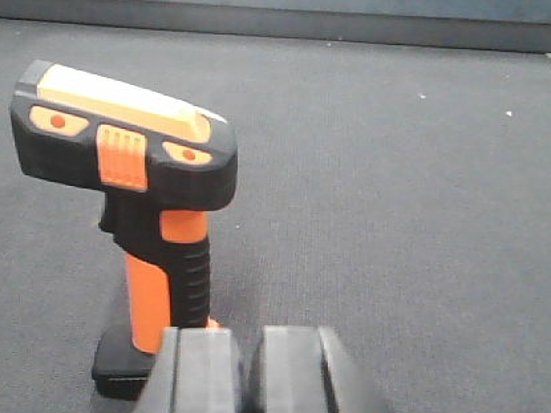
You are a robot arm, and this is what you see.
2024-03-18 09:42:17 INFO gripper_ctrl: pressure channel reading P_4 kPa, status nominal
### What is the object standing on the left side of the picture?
It is a handheld device resembling a barcode scanner, with a pistol-style grip.

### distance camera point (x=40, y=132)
27.6 centimeters

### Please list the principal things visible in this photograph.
Scanner-like handheld device, gripper fingers, dark flat surface

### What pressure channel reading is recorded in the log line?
P_4 kPa

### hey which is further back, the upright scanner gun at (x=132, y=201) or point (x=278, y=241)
point (x=278, y=241)

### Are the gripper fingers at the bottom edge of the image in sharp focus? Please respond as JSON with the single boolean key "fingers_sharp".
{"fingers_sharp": false}

